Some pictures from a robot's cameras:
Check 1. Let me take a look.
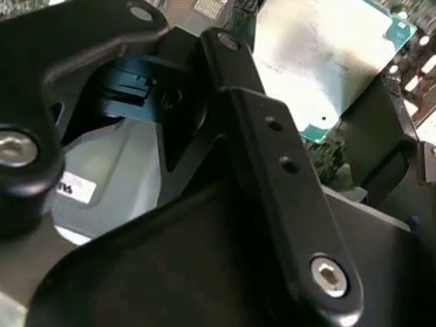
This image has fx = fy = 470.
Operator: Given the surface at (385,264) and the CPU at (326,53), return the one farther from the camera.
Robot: CPU at (326,53)
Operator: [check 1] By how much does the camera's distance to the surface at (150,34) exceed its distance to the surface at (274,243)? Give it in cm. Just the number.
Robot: 3.6
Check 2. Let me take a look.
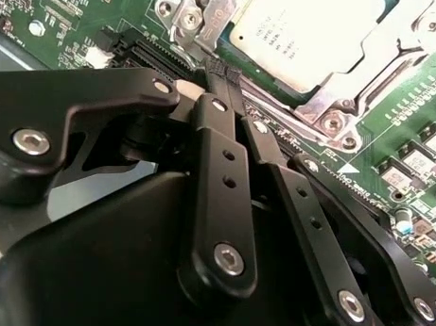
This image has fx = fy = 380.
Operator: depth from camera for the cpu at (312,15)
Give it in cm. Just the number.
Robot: 13.3
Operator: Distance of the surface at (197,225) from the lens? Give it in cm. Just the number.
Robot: 7.4
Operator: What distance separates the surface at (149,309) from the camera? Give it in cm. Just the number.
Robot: 6.2
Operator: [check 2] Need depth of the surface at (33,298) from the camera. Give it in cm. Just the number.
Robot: 5.4
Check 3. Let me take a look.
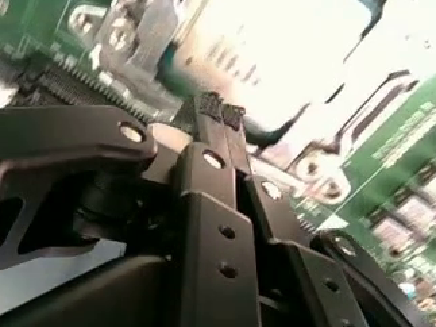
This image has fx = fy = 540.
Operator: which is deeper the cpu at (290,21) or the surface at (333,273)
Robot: cpu at (290,21)
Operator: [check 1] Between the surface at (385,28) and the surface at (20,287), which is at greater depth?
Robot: surface at (385,28)
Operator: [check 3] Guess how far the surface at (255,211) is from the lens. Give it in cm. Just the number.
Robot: 12.4
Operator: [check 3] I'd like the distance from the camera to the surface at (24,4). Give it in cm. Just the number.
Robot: 16.8
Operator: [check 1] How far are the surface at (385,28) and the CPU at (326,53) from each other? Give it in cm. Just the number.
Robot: 2.0
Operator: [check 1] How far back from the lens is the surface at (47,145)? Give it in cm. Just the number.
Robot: 7.0
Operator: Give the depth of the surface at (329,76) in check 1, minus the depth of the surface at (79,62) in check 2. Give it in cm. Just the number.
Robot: -3.0
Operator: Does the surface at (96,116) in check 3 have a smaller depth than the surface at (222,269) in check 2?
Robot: No.
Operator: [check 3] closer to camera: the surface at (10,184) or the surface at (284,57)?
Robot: surface at (10,184)
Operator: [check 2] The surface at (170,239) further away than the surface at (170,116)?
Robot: No.
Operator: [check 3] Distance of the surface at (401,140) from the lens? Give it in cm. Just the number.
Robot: 17.0
